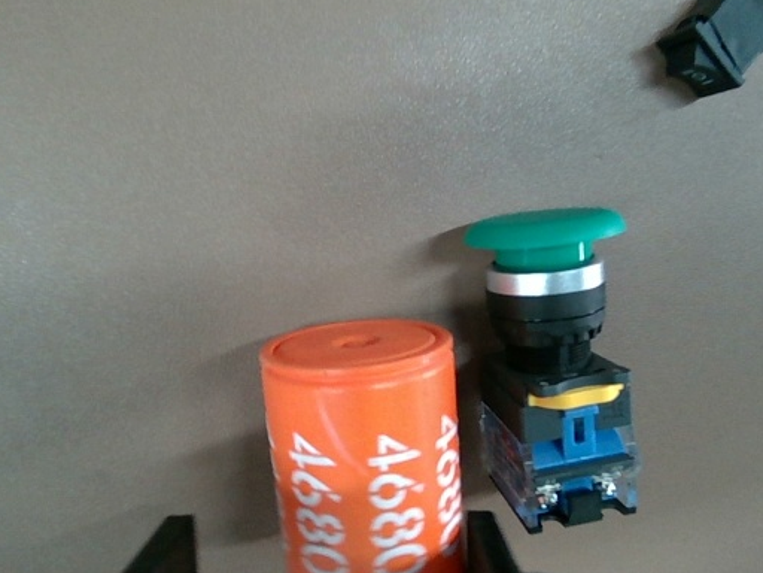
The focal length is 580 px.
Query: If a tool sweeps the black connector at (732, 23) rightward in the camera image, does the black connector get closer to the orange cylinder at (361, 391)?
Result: no
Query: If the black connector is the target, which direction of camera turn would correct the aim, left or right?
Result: right
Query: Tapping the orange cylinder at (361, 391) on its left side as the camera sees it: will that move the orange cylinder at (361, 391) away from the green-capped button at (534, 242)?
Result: no
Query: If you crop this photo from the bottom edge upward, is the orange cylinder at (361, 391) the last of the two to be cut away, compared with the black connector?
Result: no
